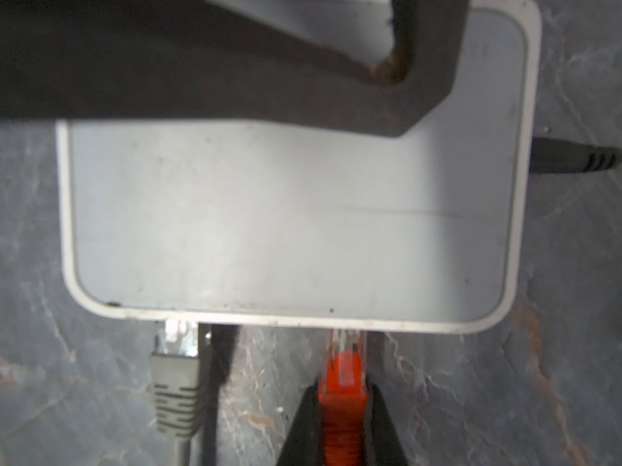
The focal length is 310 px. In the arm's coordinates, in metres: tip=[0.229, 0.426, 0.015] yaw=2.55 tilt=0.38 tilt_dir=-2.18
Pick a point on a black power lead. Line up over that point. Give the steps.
Black power lead: at (556, 155)
Going straight down, the gripper lands at: (334, 396)
Offset right in the image ≈ 0.063 m
Offset up in the image ≈ 0.069 m
Image right, in the arm's axes = (cos(yaw), sin(yaw)) = (cos(2.55), sin(2.55)) = (-0.830, 0.558)
Image up, in the arm's axes = (-sin(yaw), cos(yaw)) = (-0.558, -0.830)
Move = offset right × image right + offset up × image up = 0.063 × (-0.830, 0.558) + 0.069 × (-0.558, -0.830) = (-0.091, -0.022) m
Goal = tip + move = (0.229, 0.426) + (-0.091, -0.022) = (0.138, 0.404) m
Distance to move = √((-0.091)² + (-0.022)²) = 0.094 m
Lined up before moving (within 0.02 m)? 0.094 ≥ 0.02, so no
